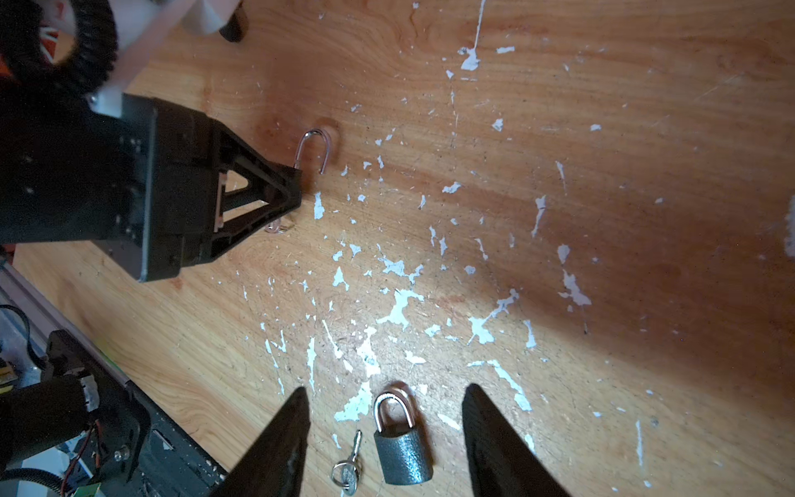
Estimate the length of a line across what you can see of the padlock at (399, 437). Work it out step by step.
True size ≈ 3.1 cm
Endpoints: (375, 443), (420, 432)
Apparent size = sqrt((420 - 375)^2 + (443 - 432)^2) = 46 px
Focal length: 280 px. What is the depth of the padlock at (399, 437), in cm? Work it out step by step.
Depth = focal length * true size / apparent size = 280 * 3.1 / 46 = 18.9 cm
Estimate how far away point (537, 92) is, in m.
0.164
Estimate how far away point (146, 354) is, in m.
0.288
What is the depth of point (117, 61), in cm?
10.4
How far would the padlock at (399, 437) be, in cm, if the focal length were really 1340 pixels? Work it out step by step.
Depth = focal length * true size / apparent size = 1340 * 3.1 / 46 = 90.3 cm
